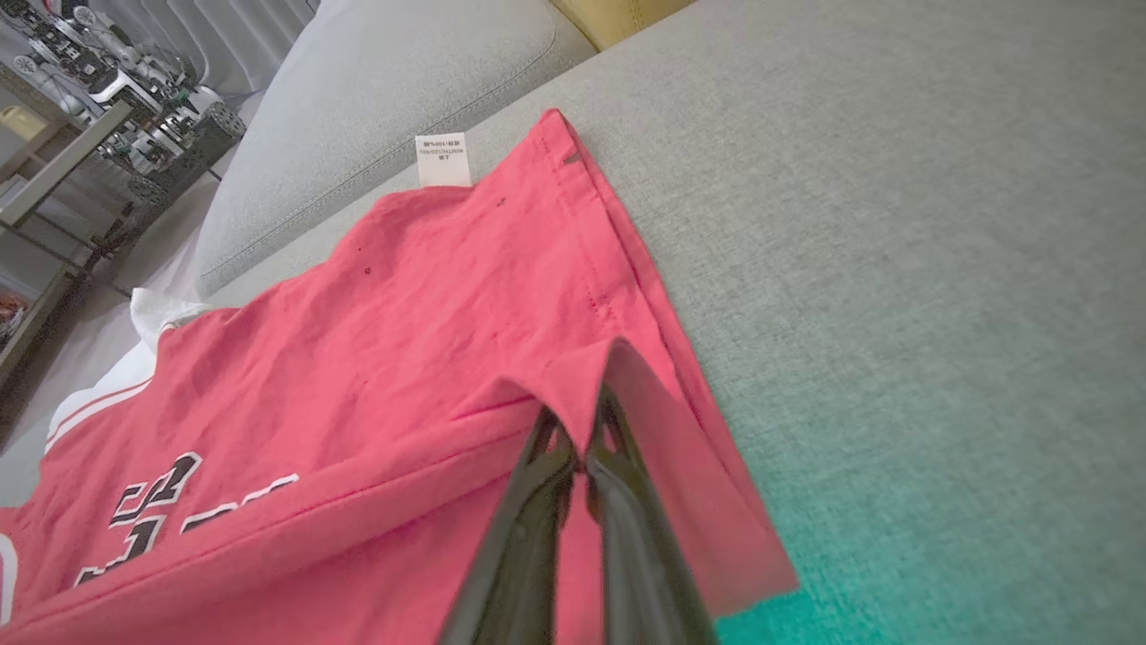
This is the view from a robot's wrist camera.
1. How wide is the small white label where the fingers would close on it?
about 25 millimetres
